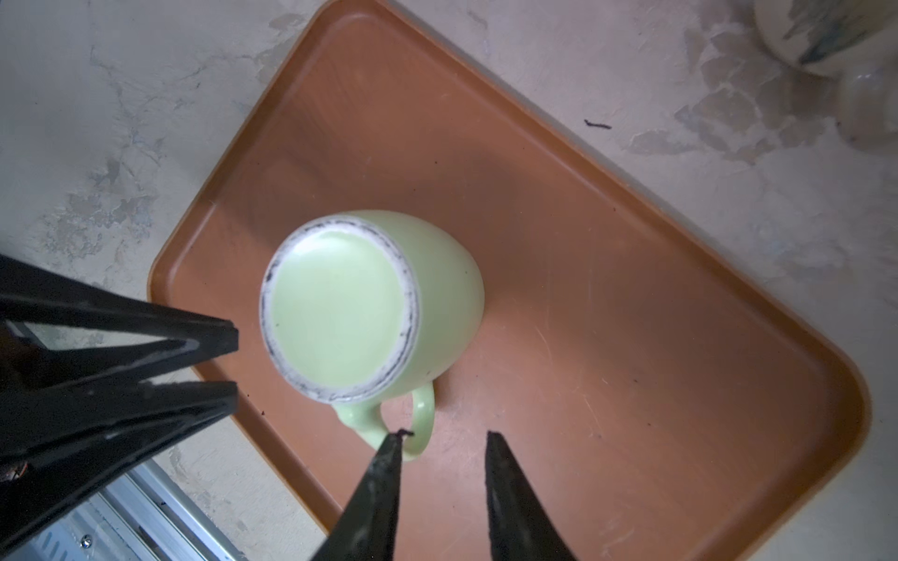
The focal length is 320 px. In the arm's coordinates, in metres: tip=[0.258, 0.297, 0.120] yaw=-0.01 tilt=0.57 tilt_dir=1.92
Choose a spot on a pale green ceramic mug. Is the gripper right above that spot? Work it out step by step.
Pale green ceramic mug: at (372, 305)
Where the gripper would land: (477, 374)
Offset right in the picture ≈ -0.021 m
Offset up in the picture ≈ 0.042 m
Picture right, in the arm's axes = (cos(yaw), sin(yaw)) = (cos(-0.01), sin(-0.01)) = (1.000, -0.010)
Picture up, in the arm's axes = (-sin(yaw), cos(yaw)) = (0.010, 1.000)
Move = offset right × picture right + offset up × picture up = -0.021 × (1.000, -0.010) + 0.042 × (0.010, 1.000) = (-0.021, 0.042) m
New position = tip + move = (0.258, 0.297) + (-0.021, 0.042) = (0.237, 0.339) m
Length of the move = √((-0.021)² + 0.042²) = 0.047 m
Lined up (within 0.02 m)? 0.047 ≥ 0.02, so no
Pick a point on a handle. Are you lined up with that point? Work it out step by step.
Handle: at (363, 417)
Where the gripper would land: (477, 374)
Offset right in the picture ≈ -0.032 m
Offset up in the picture ≈ 0.004 m
Picture right, in the arm's axes = (cos(yaw), sin(yaw)) = (cos(-0.01), sin(-0.01)) = (1.000, -0.010)
Picture up, in the arm's axes = (-sin(yaw), cos(yaw)) = (0.010, 1.000)
Move = offset right × picture right + offset up × picture up = -0.032 × (1.000, -0.010) + 0.004 × (0.010, 1.000) = (-0.032, 0.004) m
New position = tip + move = (0.258, 0.297) + (-0.032, 0.004) = (0.226, 0.301) m
Length of the move = √((-0.032)² + 0.004²) = 0.032 m
Lined up (within 0.02 m)? 0.032 ≥ 0.02, so no
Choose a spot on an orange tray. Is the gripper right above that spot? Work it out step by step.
Orange tray: at (678, 410)
Where the gripper would land: (477, 374)
Offset right in the picture ≈ 0.110 m
Offset up in the picture ≈ -0.014 m
Picture right, in the arm's axes = (cos(yaw), sin(yaw)) = (cos(-0.01), sin(-0.01)) = (1.000, -0.010)
Picture up, in the arm's axes = (-sin(yaw), cos(yaw)) = (0.010, 1.000)
Move = offset right × picture right + offset up × picture up = 0.110 × (1.000, -0.010) + (-0.014) × (0.010, 1.000) = (0.110, -0.015) m
New position = tip + move = (0.258, 0.297) + (0.110, -0.015) = (0.368, 0.282) m
Length of the move = √(0.110² + (-0.015)²) = 0.111 m
Lined up (within 0.02 m)? 0.111 ≥ 0.02, so no
